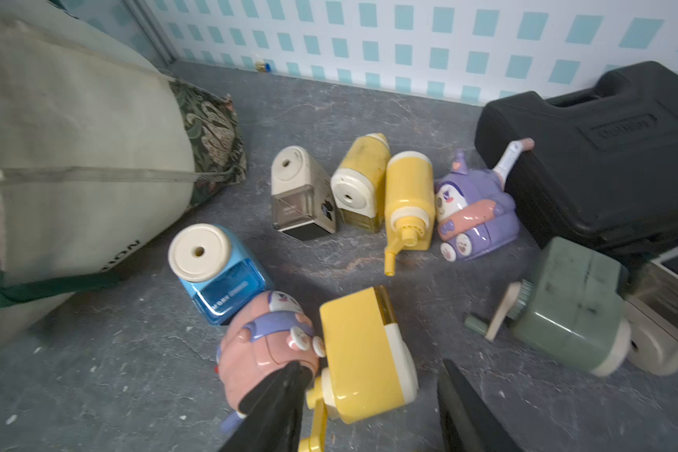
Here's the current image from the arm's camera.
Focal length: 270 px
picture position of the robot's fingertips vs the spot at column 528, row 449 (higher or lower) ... higher
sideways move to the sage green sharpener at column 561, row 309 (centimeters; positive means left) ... -13
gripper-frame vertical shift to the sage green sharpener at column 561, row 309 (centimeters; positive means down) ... 4
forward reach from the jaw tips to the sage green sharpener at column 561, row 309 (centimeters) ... 8
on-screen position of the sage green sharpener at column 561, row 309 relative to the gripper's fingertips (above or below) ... above
